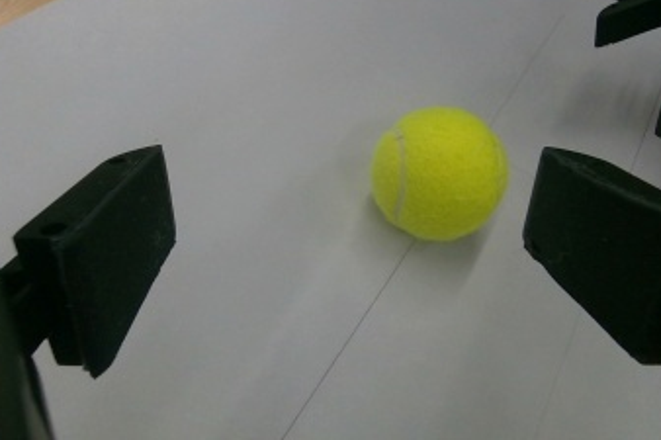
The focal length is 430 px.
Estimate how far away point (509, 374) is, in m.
0.202
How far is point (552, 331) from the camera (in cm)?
21.6
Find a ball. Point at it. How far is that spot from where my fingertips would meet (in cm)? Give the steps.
Where the fingertips would meet: at (341, 187), depth ≈ 10.8 cm
Ball: at (439, 173), depth ≈ 18.6 cm
Ahead = object depth - fingertip depth = 18.6 - 10.8 = 7.8 cm
Right of the fingertips ≈ 4.6 cm
Down from the fingertips ≈ -1.0 cm
Total distance = sqrt(ahead^2 + right^2 + down^2) = sqrt(7.8^2 + 4.6^2 + (-1.0)^2) = 9.1 cm
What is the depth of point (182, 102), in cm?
26.4
